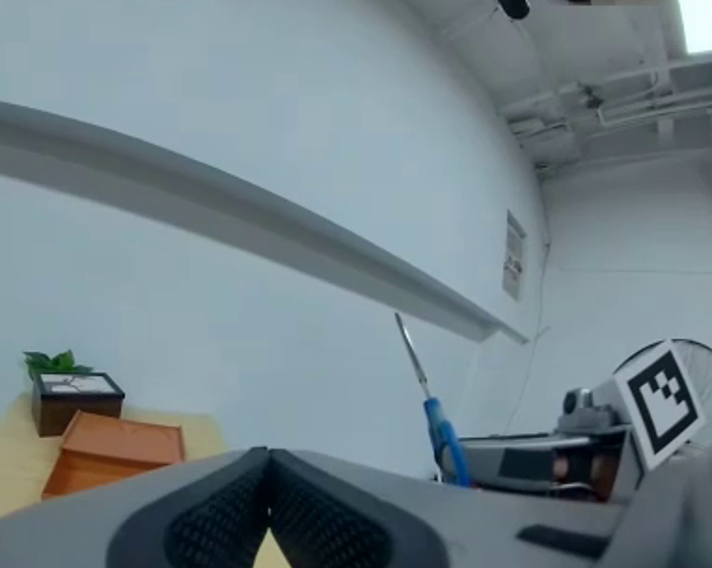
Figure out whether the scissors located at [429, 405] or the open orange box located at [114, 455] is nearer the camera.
the scissors
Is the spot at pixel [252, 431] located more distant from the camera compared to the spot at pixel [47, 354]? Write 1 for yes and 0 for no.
1
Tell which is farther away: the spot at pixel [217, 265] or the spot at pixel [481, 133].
the spot at pixel [481, 133]
